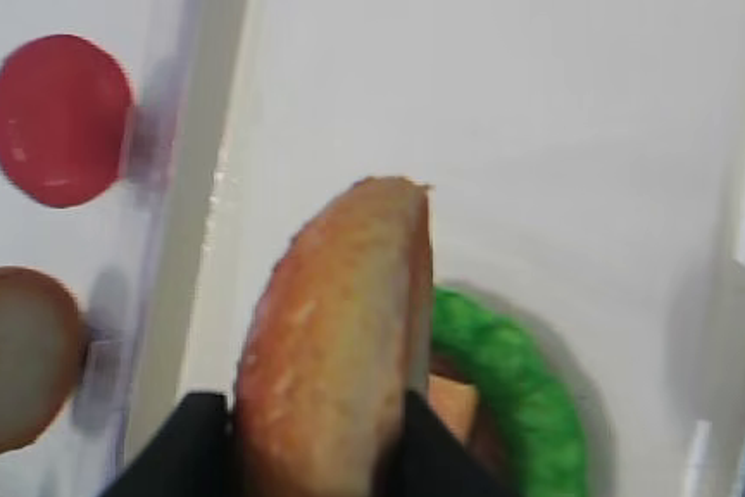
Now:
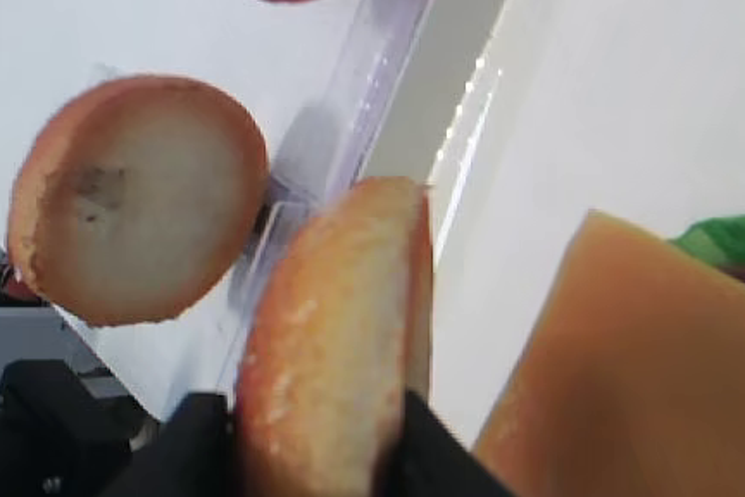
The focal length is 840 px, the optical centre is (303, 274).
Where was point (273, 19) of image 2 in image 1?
[63, 217]
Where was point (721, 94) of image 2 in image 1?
hidden
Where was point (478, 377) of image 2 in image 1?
hidden
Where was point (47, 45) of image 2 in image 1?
out of view
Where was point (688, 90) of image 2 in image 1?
hidden
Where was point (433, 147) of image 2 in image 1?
[193, 284]
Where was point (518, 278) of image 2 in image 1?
hidden
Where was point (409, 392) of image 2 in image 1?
on the gripper
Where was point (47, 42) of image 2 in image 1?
out of view
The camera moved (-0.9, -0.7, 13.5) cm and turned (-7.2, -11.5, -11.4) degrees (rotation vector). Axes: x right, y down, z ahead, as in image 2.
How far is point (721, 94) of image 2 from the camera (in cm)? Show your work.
In image 1: hidden, so can't triangulate
Depth by eye ≈ 22.0 cm
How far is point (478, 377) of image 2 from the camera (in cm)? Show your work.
In image 1: hidden, so can't triangulate
Depth by eye ≈ 26.8 cm
